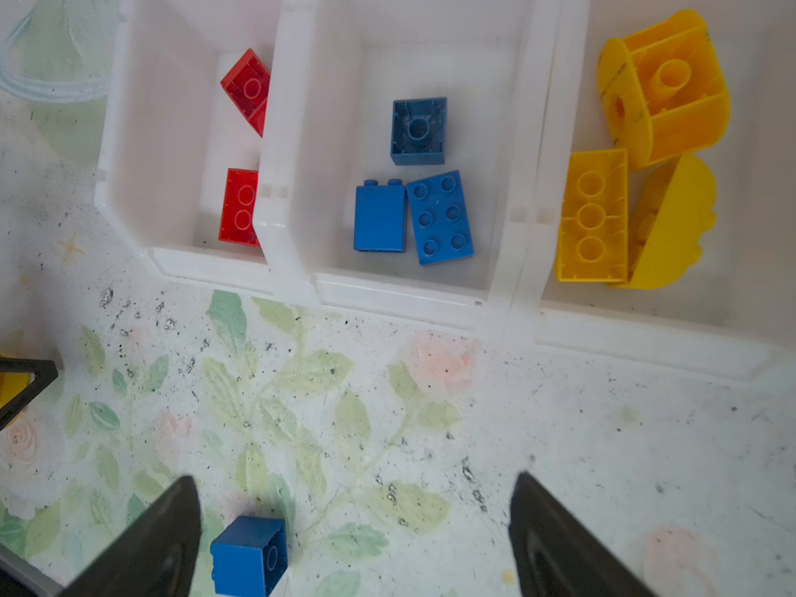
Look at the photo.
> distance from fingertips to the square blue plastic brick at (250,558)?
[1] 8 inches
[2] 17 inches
1
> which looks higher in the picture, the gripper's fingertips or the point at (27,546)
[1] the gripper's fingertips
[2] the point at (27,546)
1
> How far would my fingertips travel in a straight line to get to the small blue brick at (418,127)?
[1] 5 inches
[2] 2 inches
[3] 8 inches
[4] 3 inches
3
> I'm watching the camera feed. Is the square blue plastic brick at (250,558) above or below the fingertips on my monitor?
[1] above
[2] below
2
